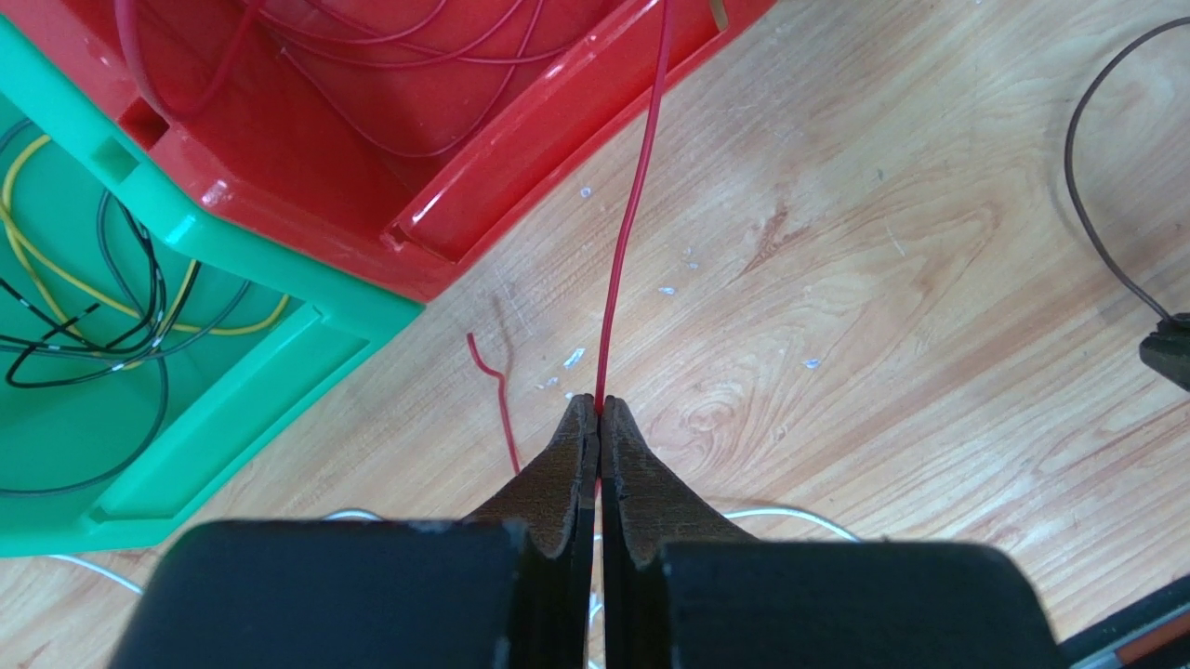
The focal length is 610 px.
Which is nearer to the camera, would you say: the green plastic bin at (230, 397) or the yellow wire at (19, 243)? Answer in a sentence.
The green plastic bin is closer.

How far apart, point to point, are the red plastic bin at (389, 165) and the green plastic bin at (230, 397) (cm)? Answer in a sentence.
I'd say 8 cm.

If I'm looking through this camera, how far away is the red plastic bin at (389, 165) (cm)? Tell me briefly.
Approximately 18 cm.

